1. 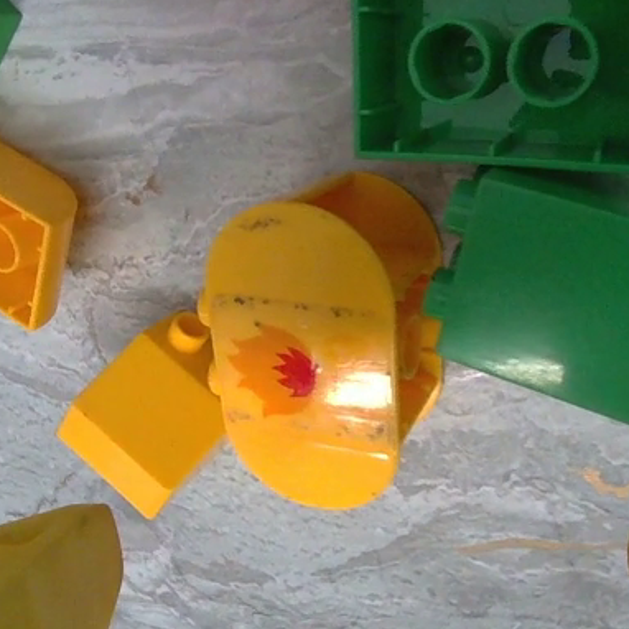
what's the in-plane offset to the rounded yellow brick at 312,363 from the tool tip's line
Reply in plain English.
Needs 0.011 m left and 0.010 m up to point at the rounded yellow brick at 312,363.
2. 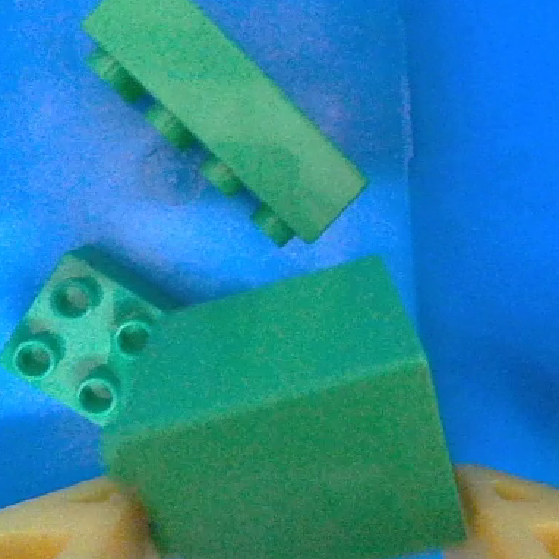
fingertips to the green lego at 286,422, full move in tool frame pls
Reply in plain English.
0.002 m left, 0.024 m up and 0.011 m back from the fingertips.
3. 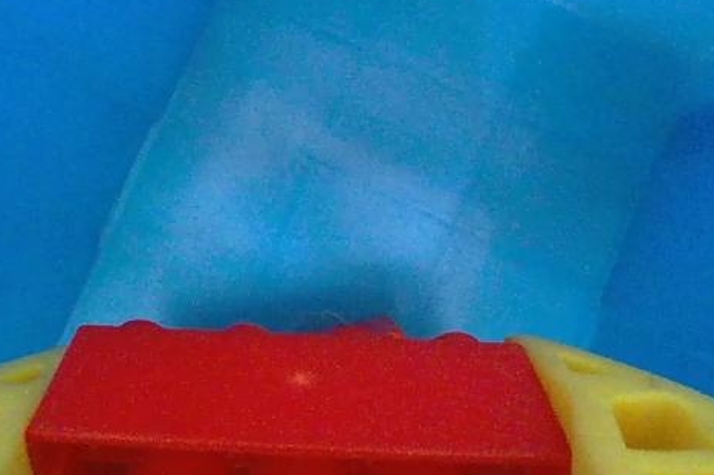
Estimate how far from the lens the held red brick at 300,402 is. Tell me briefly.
Maybe 0.069 m.
